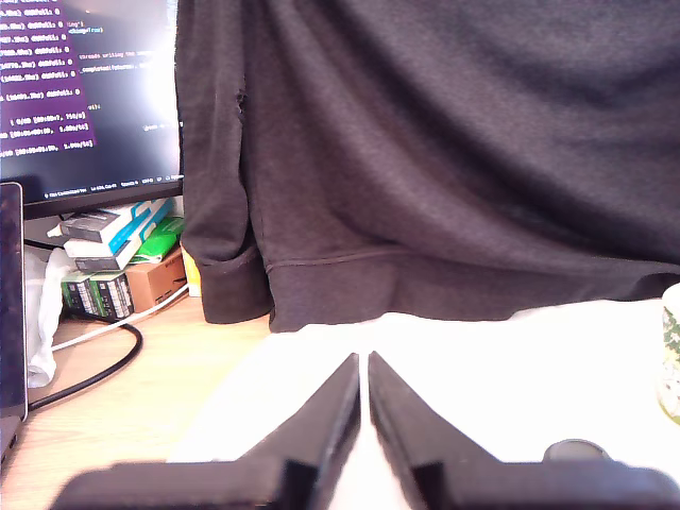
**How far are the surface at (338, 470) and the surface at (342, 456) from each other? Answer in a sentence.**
distance from the surface at (338, 470) to the surface at (342, 456) is roughly 0.2 inches

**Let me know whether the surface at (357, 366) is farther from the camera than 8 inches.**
No.

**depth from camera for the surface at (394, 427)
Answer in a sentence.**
Measured from the camera, the surface at (394, 427) is 3.5 inches away.

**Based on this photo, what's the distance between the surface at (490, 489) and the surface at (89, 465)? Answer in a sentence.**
The surface at (490, 489) and the surface at (89, 465) are 14.3 inches apart.

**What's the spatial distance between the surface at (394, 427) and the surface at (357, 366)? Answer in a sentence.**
The straight-line distance between the surface at (394, 427) and the surface at (357, 366) is 1.2 inches.

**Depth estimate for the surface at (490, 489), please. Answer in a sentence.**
The surface at (490, 489) sits 2.1 inches from the camera.

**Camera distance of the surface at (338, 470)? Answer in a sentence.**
Along the camera's viewing axis, the surface at (338, 470) is 3.6 inches out.

